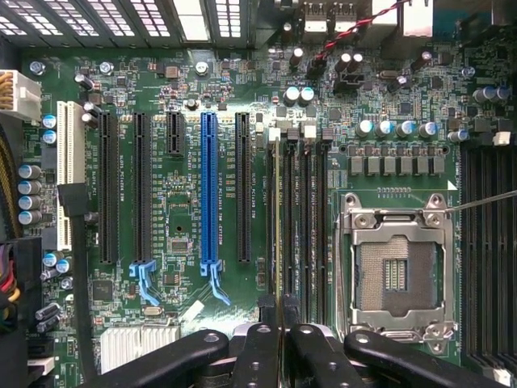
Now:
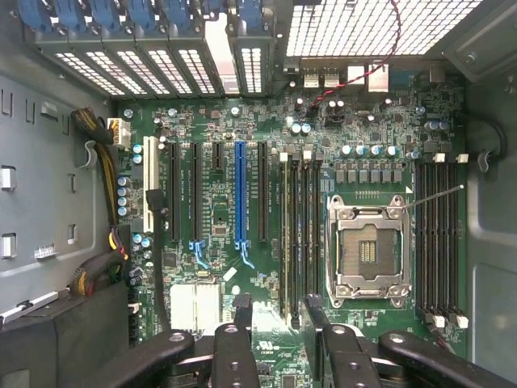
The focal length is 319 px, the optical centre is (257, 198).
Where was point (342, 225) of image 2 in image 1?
[360, 237]
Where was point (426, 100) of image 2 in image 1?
[476, 58]
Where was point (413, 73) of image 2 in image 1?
[461, 16]
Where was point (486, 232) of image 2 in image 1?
out of view
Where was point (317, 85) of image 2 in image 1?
[324, 28]
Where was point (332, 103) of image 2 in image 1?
[346, 57]
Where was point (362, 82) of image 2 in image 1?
[394, 20]
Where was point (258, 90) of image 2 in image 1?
[236, 32]
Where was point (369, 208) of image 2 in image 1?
[397, 213]
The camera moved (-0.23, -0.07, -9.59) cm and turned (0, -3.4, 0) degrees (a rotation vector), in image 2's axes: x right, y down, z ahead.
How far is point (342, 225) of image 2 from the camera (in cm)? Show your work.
Same point in image 1: (360, 237)
Lens distortion: small
Without the rotation = (360, 237) rotated by (0, 3.4, 0) degrees = (381, 238)
Disparity in x = 381 - 342 = 39 px
Pixels from centre = 381 - 257 = 124 px
Depth = (focal length × move right - pixels from centre × move ahead) / disparity = (319 × (-0.23) - 124 × (-9.59)) / 39 = (-73.37 - (-1189.16)) / 39 = 1115.79 / 39 = 28.6 cm
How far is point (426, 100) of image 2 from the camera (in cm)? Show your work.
Same point in image 1: (476, 58)
Lens distortion: small
Without the rotation = (476, 58) rotated by (0, 3.4, 0) degrees = (505, 52)
Disparity in x = 505 - 426 = 79 px
Pixels from centre = 505 - 257 = 248 px
Depth = (focal length × move right - pixels from centre × move ahead) / disparity = (319 × (-0.23) - 248 × (-9.59)) / 79 = (-73.37 - (-2378.32)) / 79 = 2304.95 / 79 = 29.2 cm
